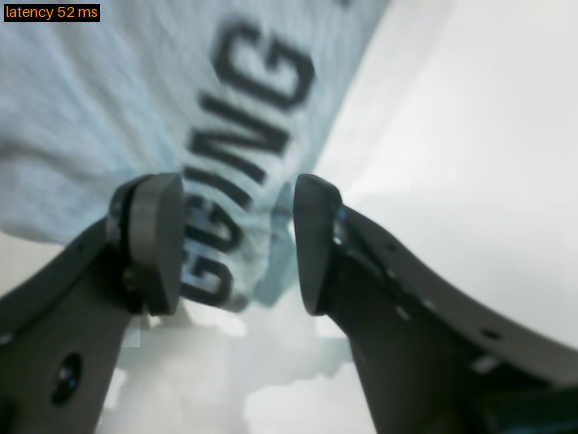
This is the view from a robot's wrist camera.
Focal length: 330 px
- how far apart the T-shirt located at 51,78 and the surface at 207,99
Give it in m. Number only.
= 0.059
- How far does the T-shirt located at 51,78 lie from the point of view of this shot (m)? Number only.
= 0.116
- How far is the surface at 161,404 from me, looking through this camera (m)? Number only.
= 0.151
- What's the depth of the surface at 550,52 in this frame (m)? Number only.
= 0.136
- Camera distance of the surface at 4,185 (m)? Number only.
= 0.119
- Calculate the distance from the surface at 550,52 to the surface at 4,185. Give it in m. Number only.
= 0.219
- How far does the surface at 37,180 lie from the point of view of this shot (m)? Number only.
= 0.122
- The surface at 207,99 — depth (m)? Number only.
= 0.125
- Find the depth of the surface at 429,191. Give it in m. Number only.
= 0.144
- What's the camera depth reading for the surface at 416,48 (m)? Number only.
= 0.131
